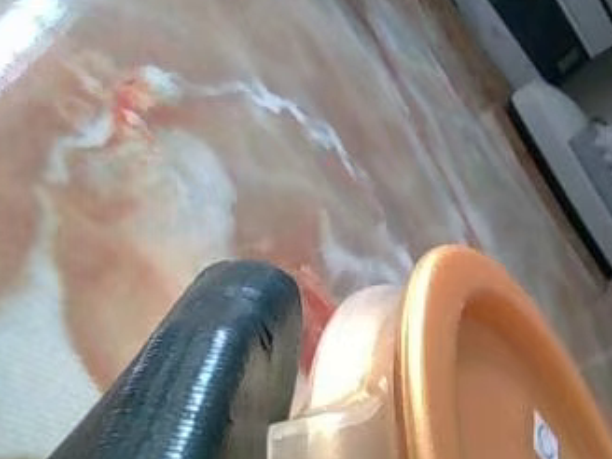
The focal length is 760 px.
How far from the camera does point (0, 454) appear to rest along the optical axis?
116mm

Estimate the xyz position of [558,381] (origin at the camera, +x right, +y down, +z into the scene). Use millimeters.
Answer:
(62, 38, 179)

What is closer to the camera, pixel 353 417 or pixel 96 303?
pixel 353 417

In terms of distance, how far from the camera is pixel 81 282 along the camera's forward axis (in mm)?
147

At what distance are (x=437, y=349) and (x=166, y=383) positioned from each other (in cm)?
5.2

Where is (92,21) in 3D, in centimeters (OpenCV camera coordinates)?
(-5.1, -5.1, 19.6)

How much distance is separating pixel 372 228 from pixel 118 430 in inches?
8.16

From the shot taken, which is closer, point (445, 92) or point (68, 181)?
point (68, 181)

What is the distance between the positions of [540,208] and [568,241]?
5.5cm

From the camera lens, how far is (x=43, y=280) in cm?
14.0

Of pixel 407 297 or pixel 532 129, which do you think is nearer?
pixel 407 297

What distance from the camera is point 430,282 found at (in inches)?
4.98

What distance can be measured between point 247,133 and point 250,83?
28 millimetres

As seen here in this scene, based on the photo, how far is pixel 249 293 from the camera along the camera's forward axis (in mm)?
91

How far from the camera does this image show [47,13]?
0.602 ft

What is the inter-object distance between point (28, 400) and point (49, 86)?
0.242ft

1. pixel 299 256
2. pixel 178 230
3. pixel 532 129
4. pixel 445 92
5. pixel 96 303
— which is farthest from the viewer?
pixel 532 129

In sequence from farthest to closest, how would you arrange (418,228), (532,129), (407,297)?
(532,129), (418,228), (407,297)

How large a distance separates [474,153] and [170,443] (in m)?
0.427

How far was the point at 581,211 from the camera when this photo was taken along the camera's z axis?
2.145 feet

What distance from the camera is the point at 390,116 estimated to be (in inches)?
14.12

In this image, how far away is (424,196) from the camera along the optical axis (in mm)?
336

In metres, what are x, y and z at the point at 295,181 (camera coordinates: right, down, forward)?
(-0.003, -0.015, 0.238)
